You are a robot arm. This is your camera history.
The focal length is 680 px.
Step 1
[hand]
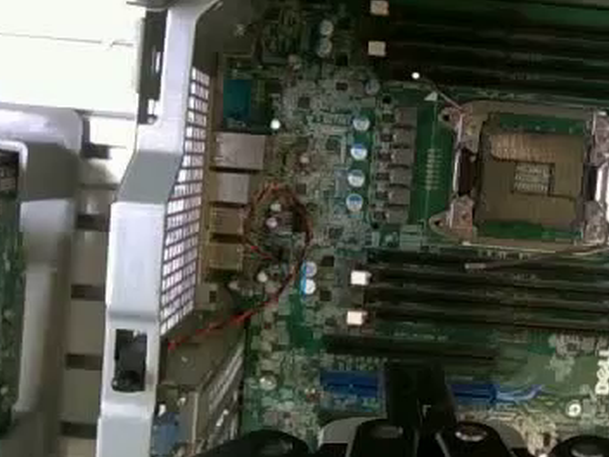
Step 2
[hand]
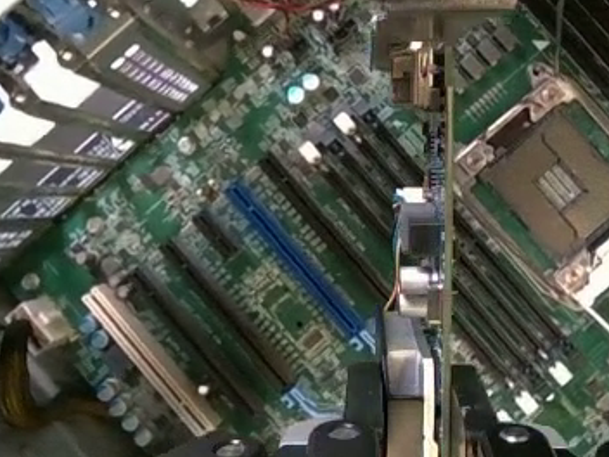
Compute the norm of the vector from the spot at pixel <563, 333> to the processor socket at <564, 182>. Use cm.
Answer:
About 7 cm.
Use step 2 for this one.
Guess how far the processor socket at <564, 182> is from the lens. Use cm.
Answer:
It's roughly 31 cm from the lens.
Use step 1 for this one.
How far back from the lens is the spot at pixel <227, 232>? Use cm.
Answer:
The spot at pixel <227, 232> sits about 35 cm away.
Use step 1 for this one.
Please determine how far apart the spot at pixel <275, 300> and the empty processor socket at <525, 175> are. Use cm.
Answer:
It comes to 15 cm.
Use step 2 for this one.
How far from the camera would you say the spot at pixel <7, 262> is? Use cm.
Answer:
The depth is 34 cm.
